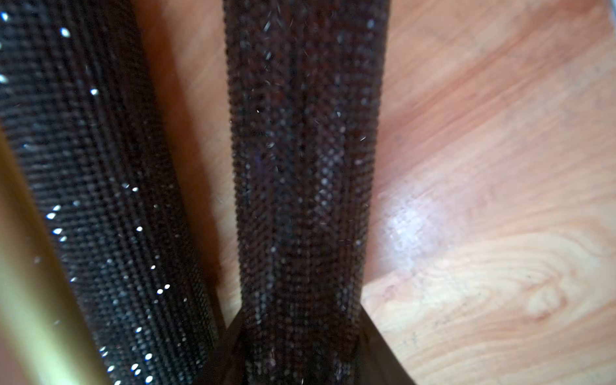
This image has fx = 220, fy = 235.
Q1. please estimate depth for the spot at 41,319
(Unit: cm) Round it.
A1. 9 cm, roughly.

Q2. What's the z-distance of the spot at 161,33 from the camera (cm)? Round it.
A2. Estimated at 8 cm.

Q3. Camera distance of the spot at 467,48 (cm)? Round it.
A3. Somewhere near 7 cm.

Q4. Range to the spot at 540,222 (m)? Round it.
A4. Its depth is about 0.09 m.

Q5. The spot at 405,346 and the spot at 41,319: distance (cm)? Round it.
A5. roughly 16 cm

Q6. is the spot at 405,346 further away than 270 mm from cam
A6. no

